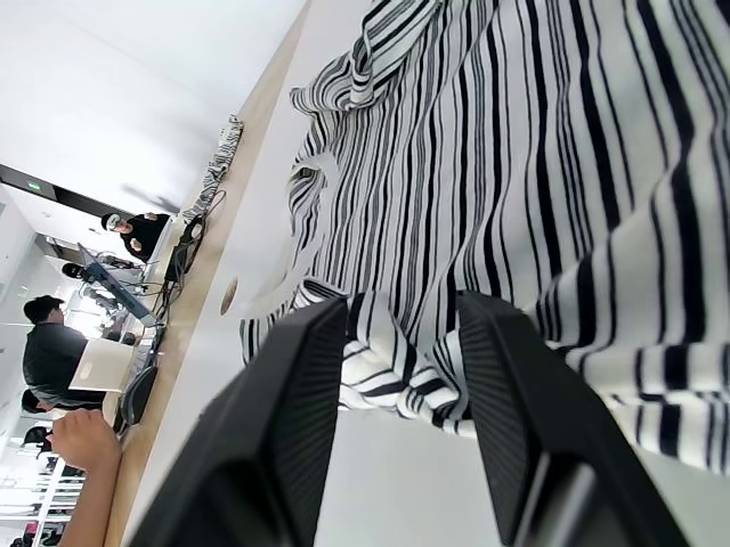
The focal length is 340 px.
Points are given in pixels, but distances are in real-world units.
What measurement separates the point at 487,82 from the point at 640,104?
3.06 inches

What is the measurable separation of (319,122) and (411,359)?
0.893 ft

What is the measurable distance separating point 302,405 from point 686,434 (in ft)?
0.266

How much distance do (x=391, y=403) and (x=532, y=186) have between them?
8.9cm

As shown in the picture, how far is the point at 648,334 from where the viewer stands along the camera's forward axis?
78mm

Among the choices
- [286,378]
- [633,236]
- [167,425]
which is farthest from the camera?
[167,425]

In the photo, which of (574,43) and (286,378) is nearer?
(286,378)

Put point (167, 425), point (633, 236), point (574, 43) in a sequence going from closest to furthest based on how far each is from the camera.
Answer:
point (633, 236), point (574, 43), point (167, 425)

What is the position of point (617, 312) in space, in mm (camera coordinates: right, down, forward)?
(58, 5, 84)

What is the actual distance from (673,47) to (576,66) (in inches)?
1.22

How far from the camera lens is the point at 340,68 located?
0.887 feet

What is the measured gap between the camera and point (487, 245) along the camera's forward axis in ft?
0.398

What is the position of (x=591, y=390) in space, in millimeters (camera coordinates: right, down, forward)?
(37, 17, 61)

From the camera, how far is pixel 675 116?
0.299ft

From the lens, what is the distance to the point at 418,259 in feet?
0.507

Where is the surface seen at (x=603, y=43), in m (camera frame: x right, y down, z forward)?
(0.077, -0.084, 0.116)

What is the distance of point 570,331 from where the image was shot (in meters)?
0.090

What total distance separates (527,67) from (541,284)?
99 mm

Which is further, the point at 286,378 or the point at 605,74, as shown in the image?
the point at 605,74

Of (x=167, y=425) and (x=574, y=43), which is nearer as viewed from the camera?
(x=574, y=43)

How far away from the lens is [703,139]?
0.271ft

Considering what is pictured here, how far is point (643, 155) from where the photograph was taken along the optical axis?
0.095 m

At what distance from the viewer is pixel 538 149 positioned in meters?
0.121
